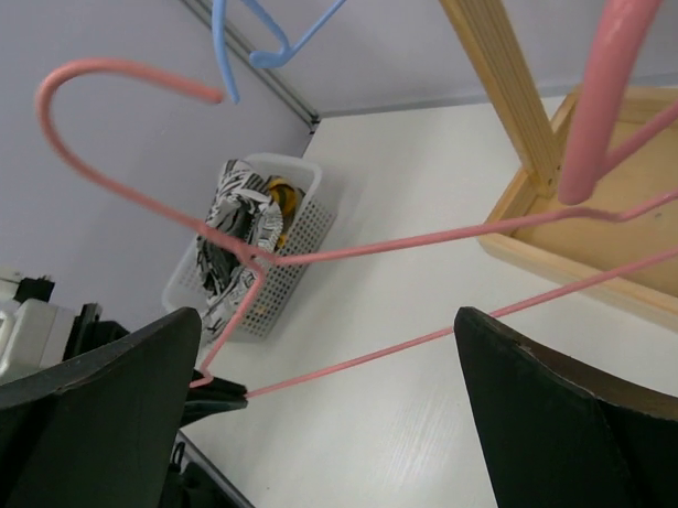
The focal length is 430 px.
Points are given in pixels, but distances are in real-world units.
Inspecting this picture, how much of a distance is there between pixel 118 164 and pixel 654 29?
32.05 inches

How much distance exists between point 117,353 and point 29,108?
2.470 ft

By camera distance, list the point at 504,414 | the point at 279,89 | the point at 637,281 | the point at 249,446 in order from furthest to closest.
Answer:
1. the point at 279,89
2. the point at 249,446
3. the point at 637,281
4. the point at 504,414

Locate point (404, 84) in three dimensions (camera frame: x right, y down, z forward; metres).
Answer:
(0.118, -0.307, 0.782)

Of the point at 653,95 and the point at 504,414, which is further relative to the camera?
the point at 653,95

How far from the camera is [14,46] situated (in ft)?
2.101

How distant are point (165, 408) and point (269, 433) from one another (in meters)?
0.584

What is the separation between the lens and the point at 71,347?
0.263 m

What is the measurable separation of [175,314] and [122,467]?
4.6 centimetres

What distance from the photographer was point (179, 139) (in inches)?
32.86

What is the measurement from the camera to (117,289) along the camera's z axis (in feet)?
2.624

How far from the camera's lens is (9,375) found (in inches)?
8.14

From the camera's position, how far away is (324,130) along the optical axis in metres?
0.939

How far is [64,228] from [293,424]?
504 millimetres

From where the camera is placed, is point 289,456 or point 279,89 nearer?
point 289,456

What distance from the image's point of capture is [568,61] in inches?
23.21

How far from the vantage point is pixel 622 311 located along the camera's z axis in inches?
17.41

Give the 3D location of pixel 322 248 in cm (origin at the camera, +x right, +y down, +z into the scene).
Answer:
(-2.9, -1.0, 76.9)

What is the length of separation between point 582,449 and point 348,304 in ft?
1.965

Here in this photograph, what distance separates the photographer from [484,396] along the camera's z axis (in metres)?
0.123

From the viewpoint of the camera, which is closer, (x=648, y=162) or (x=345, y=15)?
(x=648, y=162)

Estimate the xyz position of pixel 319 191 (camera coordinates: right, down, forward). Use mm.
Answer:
(-32, -102, 704)

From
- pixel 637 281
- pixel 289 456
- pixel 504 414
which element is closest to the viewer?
pixel 504 414
